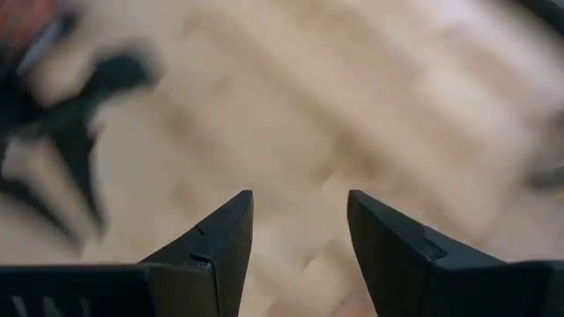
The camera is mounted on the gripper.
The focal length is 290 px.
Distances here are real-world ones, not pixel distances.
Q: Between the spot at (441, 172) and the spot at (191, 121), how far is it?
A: 10.5 inches
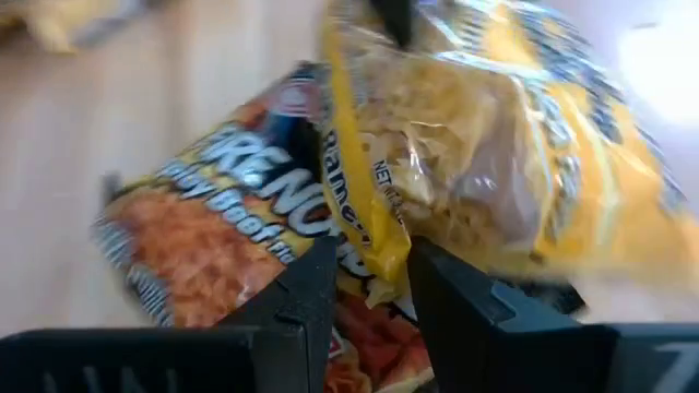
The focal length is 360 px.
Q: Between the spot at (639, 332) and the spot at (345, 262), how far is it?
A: 2.9 inches
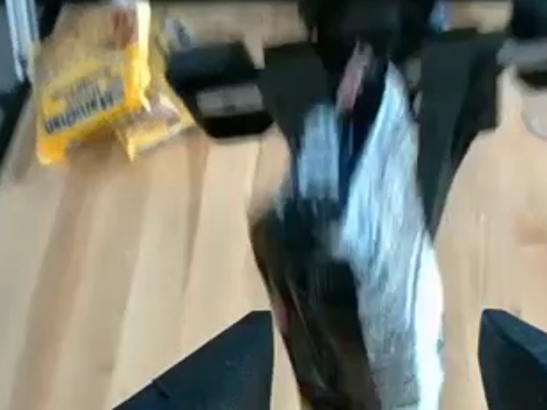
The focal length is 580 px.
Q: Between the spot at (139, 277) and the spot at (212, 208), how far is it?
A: 3.3 inches
